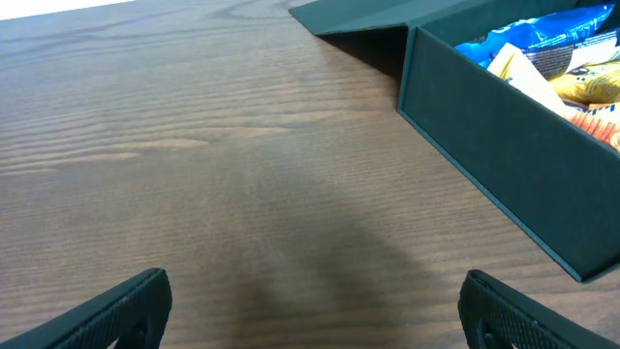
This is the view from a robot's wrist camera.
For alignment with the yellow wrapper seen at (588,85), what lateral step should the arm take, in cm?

21.7 centimeters to the right

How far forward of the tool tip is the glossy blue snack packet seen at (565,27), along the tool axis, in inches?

8.9 inches

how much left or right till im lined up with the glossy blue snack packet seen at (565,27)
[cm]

21.8 centimeters to the right

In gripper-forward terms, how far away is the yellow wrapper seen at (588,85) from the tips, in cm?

18.0 centimeters

